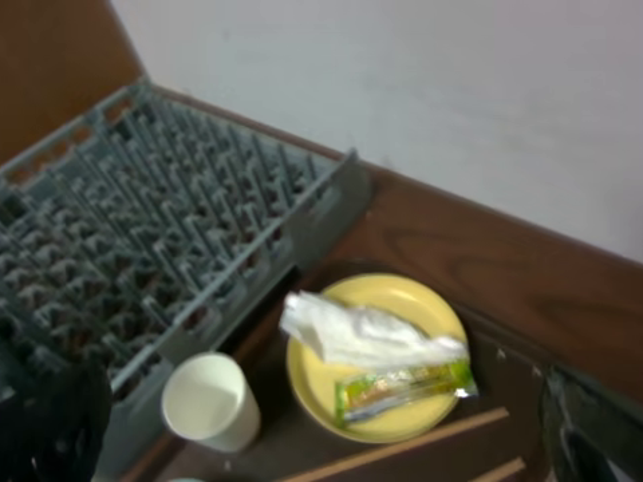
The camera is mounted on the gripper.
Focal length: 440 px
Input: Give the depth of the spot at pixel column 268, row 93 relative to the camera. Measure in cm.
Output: 71.6 cm
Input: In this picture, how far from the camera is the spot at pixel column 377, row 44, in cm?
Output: 51.0 cm
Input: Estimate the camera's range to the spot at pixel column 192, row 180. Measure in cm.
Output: 69.4 cm
